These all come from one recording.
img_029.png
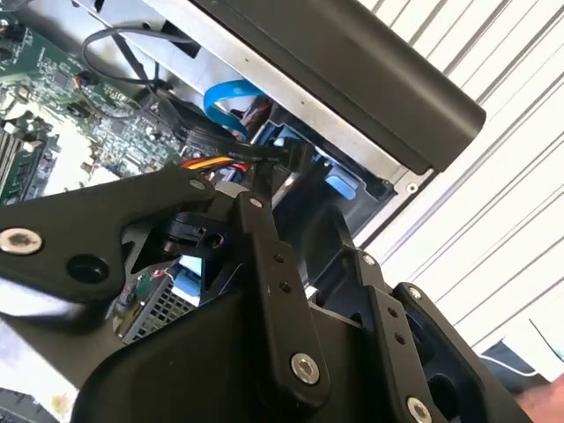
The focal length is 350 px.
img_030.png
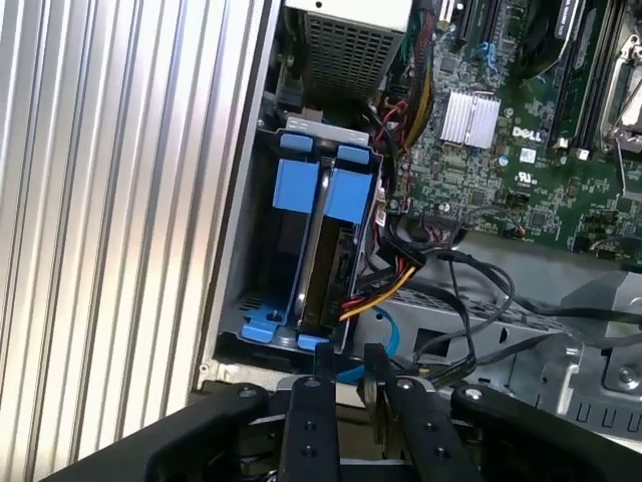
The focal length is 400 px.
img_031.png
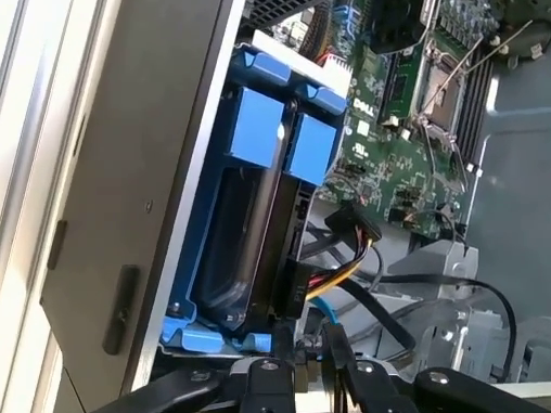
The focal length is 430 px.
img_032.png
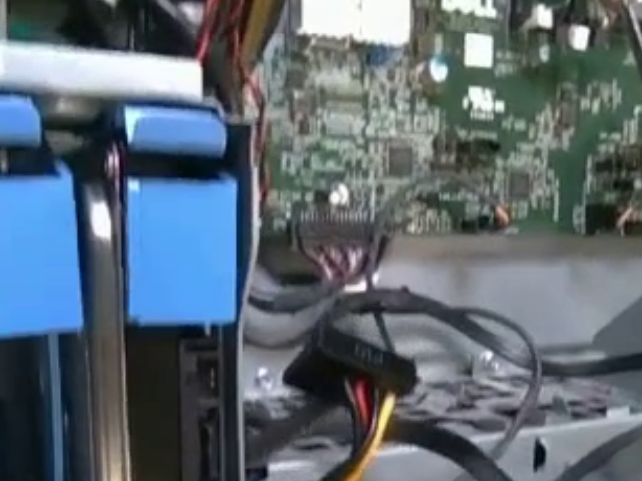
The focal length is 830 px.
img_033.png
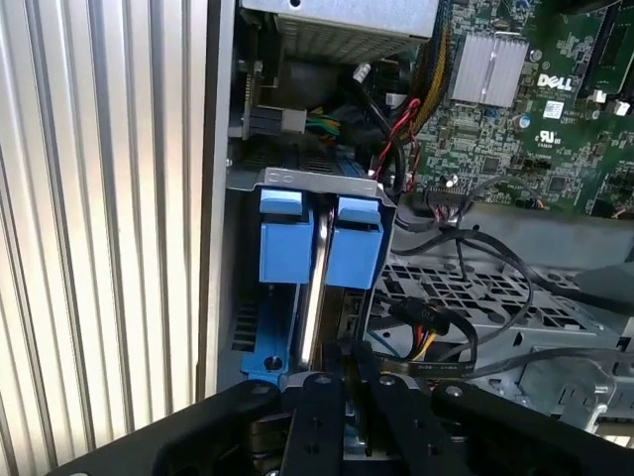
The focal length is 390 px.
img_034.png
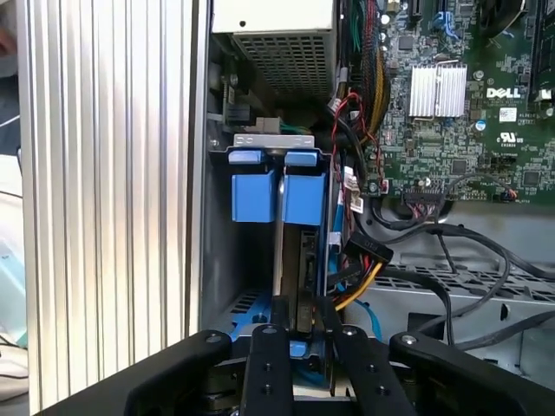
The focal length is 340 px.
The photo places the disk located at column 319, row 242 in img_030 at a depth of 22.0 cm.
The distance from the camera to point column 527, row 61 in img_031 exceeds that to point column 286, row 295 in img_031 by 30.7 cm.
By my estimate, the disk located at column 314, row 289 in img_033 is 17.6 cm from the camera.
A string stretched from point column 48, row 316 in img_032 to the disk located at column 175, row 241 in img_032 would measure 2.6 cm.
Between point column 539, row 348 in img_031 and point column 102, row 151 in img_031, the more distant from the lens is point column 539, row 348 in img_031.
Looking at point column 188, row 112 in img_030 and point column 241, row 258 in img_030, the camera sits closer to point column 241, row 258 in img_030.
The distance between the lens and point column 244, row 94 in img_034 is 21.8 cm.
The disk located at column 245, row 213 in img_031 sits 18.1 cm from the camera.
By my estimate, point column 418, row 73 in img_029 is 14.1 cm from the camera.
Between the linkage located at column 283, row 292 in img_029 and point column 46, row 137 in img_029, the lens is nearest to the linkage located at column 283, row 292 in img_029.
